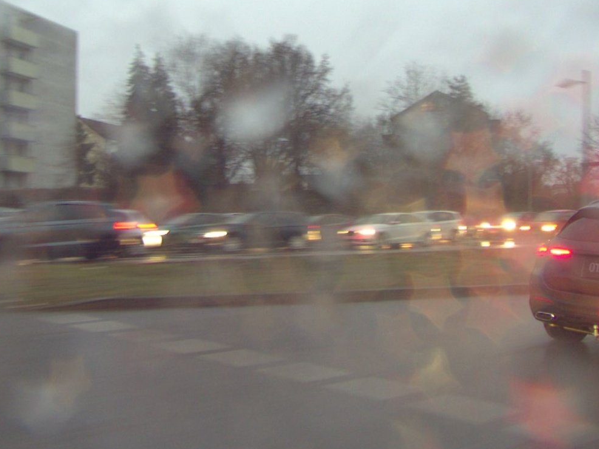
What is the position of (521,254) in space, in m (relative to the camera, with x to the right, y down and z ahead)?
(2.09, 0.27, 6.12)

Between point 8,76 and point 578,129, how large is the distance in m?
53.7

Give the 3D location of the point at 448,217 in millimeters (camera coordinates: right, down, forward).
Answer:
(7543, -361, 32366)

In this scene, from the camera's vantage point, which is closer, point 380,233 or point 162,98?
point 380,233

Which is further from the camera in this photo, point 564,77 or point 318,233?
point 318,233

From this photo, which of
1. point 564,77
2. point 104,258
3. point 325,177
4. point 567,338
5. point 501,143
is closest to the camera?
point 567,338

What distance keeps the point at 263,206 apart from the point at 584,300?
38.6m

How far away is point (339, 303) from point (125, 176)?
34.3 m

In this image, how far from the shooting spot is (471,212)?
190 feet

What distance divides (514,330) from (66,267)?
839 centimetres

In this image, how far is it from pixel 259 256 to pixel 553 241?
31.4 ft

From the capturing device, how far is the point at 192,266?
12584 millimetres

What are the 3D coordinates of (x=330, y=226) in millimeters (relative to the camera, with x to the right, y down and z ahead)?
(1301, 72, 27407)

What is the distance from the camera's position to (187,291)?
339 inches

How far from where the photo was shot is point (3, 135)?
1939 inches

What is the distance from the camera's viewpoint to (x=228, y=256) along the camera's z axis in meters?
14.4

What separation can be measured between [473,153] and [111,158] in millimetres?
29490

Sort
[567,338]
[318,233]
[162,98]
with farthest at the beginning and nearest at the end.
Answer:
[162,98] > [318,233] > [567,338]

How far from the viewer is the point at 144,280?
9.78m

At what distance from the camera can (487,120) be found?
64015mm

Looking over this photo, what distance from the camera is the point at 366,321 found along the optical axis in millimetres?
7649

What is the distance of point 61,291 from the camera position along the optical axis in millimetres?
8416

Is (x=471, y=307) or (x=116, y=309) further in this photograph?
(x=116, y=309)
